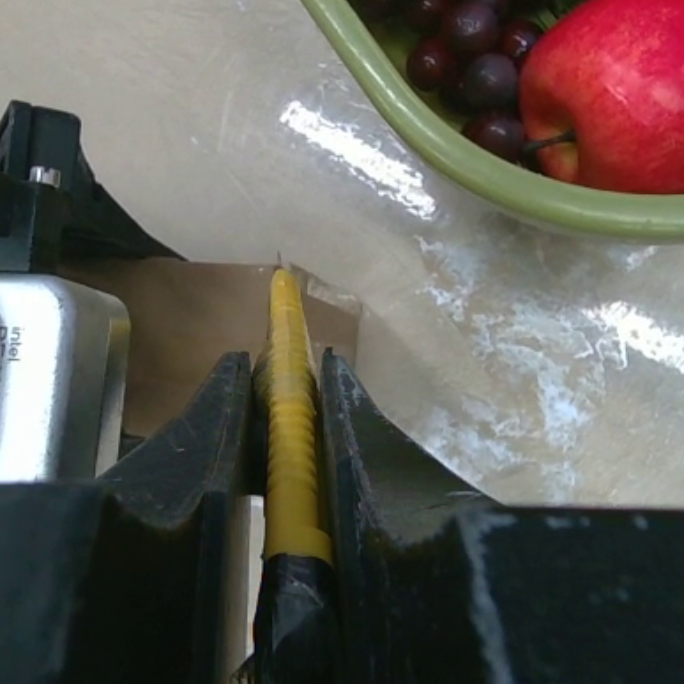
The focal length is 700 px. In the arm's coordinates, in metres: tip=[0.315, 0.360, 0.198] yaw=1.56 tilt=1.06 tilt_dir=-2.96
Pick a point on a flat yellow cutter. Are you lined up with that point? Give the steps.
Flat yellow cutter: at (292, 364)
Going straight down, the gripper lands at: (286, 370)
Offset right in the picture ≈ 0.006 m
Offset up in the picture ≈ 0.001 m
Picture right, in the arm's axes = (cos(yaw), sin(yaw)) = (cos(1.56), sin(1.56)) = (0.011, 1.000)
Picture up, in the arm's axes = (-sin(yaw), cos(yaw)) = (-1.000, 0.011)
Move = offset right × picture right + offset up × picture up = 0.006 × (0.011, 1.000) + 0.001 × (-1.000, 0.011) = (-0.001, 0.006) m
New position = tip + move = (0.315, 0.360) + (-0.001, 0.006) = (0.314, 0.366) m
Length of the move = √((-0.001)² + 0.006²) = 0.006 m
Lined up (within 0.02 m)? 0.006 < 0.02, so yes
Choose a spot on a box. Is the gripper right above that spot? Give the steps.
Box: at (188, 315)
Going straight down, the gripper lands at: (286, 370)
Offset right in the picture ≈ -0.058 m
Offset up in the picture ≈ 0.020 m
Picture right, in the arm's axes = (cos(yaw), sin(yaw)) = (cos(1.56), sin(1.56)) = (0.011, 1.000)
Picture up, in the arm's axes = (-sin(yaw), cos(yaw)) = (-1.000, 0.011)
Move = offset right × picture right + offset up × picture up = -0.058 × (0.011, 1.000) + 0.020 × (-1.000, 0.011) = (-0.021, -0.058) m
New position = tip + move = (0.315, 0.360) + (-0.021, -0.058) = (0.294, 0.302) m
Length of the move = √((-0.021)² + (-0.058)²) = 0.062 m
Lined up (within 0.02 m)? 0.062 ≥ 0.02, so no
